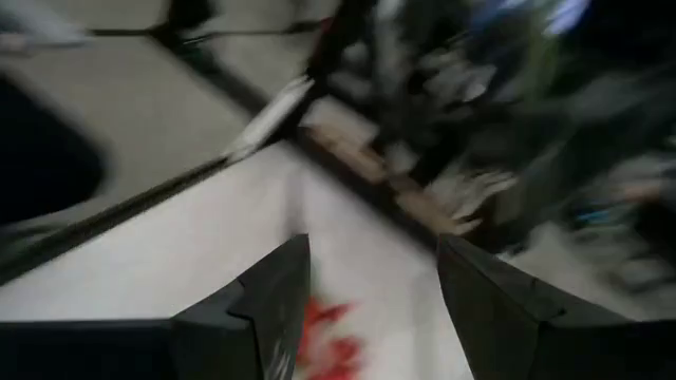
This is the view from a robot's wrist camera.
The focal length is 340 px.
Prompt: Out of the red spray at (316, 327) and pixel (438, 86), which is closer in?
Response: pixel (438, 86)

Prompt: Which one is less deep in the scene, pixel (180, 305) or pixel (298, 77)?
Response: pixel (180, 305)

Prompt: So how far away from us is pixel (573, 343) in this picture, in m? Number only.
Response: 0.053

